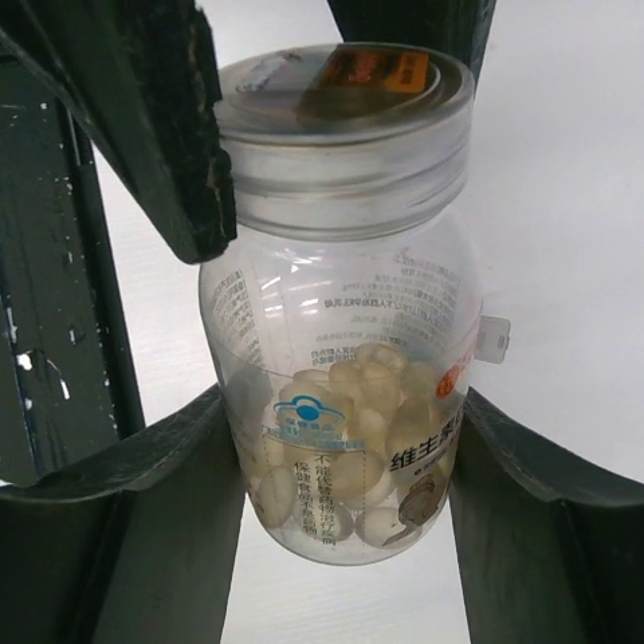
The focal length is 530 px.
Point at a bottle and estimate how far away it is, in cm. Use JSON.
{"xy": [342, 298], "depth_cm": 7.7}
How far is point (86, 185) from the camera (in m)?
0.363
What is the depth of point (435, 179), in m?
0.072
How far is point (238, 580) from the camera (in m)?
0.367
